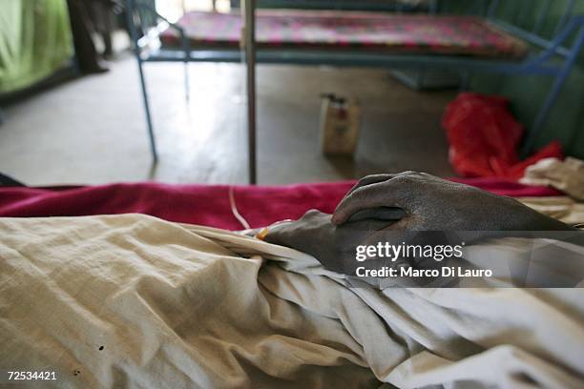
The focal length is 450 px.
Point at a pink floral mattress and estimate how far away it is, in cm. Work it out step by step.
Position in the image: (350, 33)
Endpoints: (167, 30), (525, 45)
Span in pixels = √((525 − 167)² + (45 − 30)²) = 358 px
Physical span ≈ 165.1 cm
Distance from the camera = focal length × physical span / span in pixels = 450 × 165.1 / 358 = 207.5 cm
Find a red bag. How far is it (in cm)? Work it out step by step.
Position in the image: (488, 138)
Endpoints: (445, 112), (561, 158)
Span in pixels = √((561 − 445)² + (158 − 112)²) = 125 px
Physical span ≈ 58.3 cm
Distance from the camera = focal length × physical span / span in pixels = 450 × 58.3 / 125 = 209.9 cm
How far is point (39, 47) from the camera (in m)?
2.446
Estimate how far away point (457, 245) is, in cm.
78.9
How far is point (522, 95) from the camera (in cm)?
224.6
